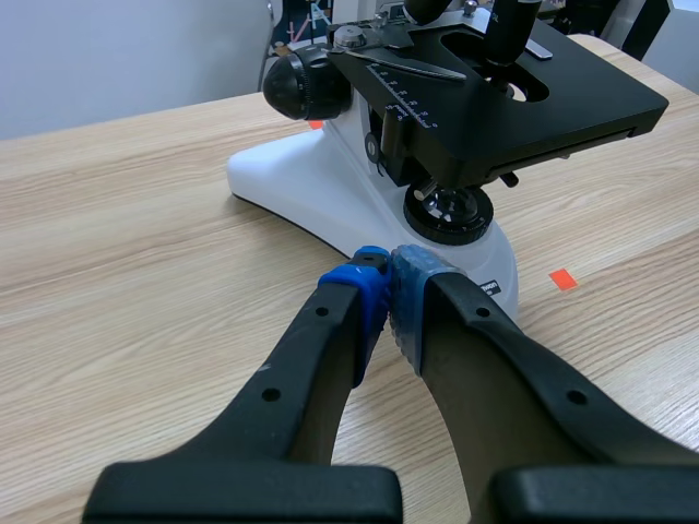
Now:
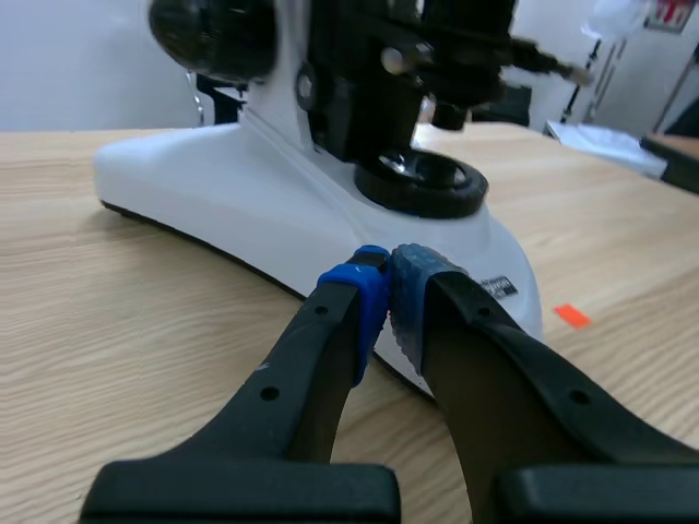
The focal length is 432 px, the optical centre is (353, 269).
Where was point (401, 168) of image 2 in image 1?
[434, 208]
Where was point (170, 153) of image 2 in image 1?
[279, 167]
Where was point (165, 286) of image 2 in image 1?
[283, 261]
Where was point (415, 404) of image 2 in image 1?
hidden
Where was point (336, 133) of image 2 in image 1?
[394, 168]
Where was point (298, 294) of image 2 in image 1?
hidden
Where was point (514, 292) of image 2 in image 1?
[499, 291]
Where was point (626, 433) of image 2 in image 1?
on the gripper
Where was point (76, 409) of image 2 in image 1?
[253, 345]
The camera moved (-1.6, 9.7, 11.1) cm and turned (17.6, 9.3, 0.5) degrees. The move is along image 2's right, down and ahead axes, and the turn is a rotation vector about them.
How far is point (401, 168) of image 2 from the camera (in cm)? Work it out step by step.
Same point in image 1: (434, 208)
Lens distortion: small
Corrected for the turn = (434, 208) rotated by (-17.6, -9.3, -0.5) degrees = (363, 342)
Disparity in y = 342 - 168 = 174 px
Pixels from centre = 342 - 269 = 73 px
Depth = (focal length × move down - pixels from centre × move ahead) / disparity = (432 × 9.7 - 73 × 11.1) / 174 = (4190.4 - 810.3) / 174 = 3380.1 / 174 = 19.4 cm
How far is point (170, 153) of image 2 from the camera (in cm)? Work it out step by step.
Same point in image 1: (279, 167)
Lens distortion: small
Corrected for the turn = (279, 167) rotated by (-17.6, -9.3, -0.5) degrees = (206, 301)
Disparity in y = 301 - 153 = 148 px
Pixels from centre = 301 - 269 = 32 px
Depth = (focal length × move down - pixels from centre × move ahead) / disparity = (432 × 9.7 - 32 × 11.1) / 148 = (4190.4 - 355.2) / 148 = 3835.2 / 148 = 25.9 cm
